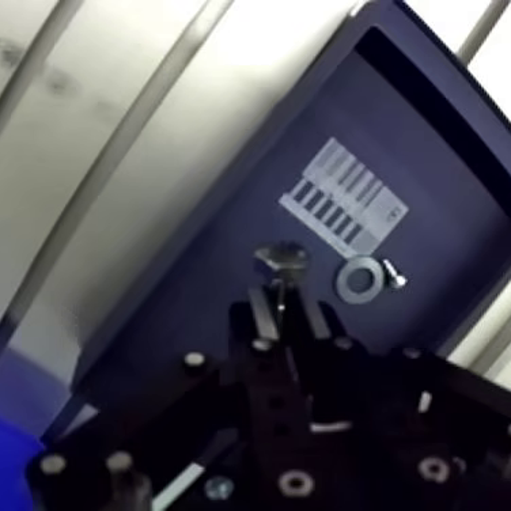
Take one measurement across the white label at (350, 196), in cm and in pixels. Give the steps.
True size ≈ 3.7 cm
Edge pixels: (318, 236), (372, 171)
Size in pixels = √((372 - 318)² + (236 - 171)²) = 85 px
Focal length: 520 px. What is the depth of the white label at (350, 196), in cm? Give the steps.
Distance = focal length × true size / size in pixels = 520 × 3.7 / 85 = 22.6 cm
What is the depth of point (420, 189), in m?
0.21
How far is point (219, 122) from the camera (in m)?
0.21
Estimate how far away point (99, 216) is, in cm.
22.1
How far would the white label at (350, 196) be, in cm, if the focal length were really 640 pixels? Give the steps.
Distance = focal length × true size / size in pixels = 640 × 3.7 / 85 = 27.9 cm
